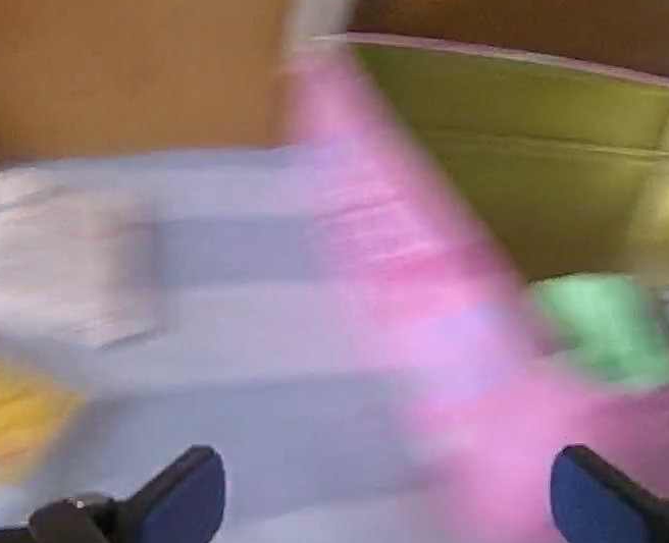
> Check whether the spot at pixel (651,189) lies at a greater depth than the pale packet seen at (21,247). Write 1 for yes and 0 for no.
1
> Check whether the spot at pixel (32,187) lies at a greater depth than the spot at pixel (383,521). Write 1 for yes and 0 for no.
1
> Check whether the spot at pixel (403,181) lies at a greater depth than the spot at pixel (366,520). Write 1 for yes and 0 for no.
1
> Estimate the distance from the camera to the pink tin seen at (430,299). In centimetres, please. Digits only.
26.3
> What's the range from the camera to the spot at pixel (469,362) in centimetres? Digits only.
23.7
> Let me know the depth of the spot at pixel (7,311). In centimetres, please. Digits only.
25.9
